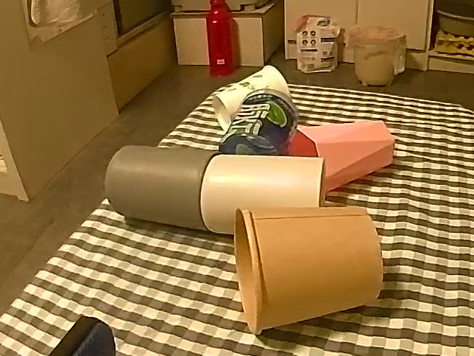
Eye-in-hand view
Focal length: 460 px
If pixel rows were numbered from the bottom of the photo upward, which of the brown paper cup or the red bottle at (221, 60) would sit on a lower-numbered row?
Answer:
The brown paper cup.
If this photo were mirrored left-to-right, would the red bottle at (221, 60) appear on the left or right of the brown paper cup?
Answer:
Right.
Rebuilding this photo as paper cutout layers, should the brown paper cup be placed in front of the red bottle at (221, 60)?
Answer:
Yes.
If something moved straight from the lens to each object at the same pace, which trip, to the red bottle at (221, 60) or the brown paper cup, would be slower?
Answer:
The red bottle.
